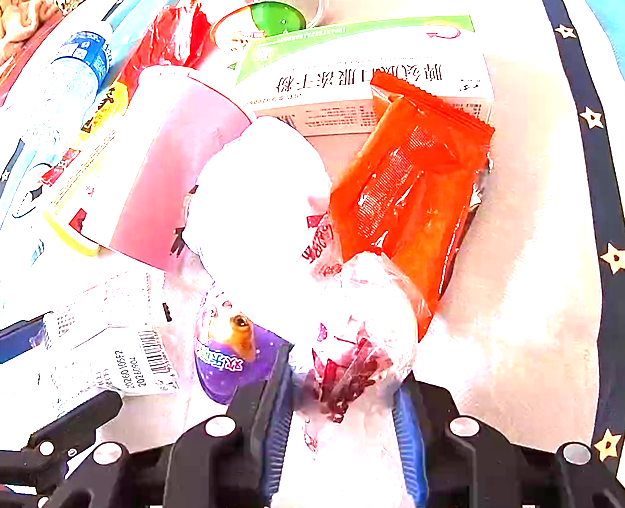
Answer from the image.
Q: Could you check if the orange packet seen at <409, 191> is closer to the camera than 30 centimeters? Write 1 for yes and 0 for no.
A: 1
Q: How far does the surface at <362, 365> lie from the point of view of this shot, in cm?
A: 9.5 centimeters
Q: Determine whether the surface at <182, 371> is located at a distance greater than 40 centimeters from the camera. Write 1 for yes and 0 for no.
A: 0
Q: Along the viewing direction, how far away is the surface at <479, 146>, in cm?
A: 16.0 centimeters
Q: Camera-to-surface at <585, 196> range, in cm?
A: 15.5 centimeters
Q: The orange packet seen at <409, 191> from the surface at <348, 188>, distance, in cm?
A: 2.8 centimeters
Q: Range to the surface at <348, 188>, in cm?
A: 15.2 centimeters
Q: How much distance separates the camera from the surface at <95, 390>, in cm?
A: 15.9 centimeters
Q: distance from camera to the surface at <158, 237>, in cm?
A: 16.0 centimeters
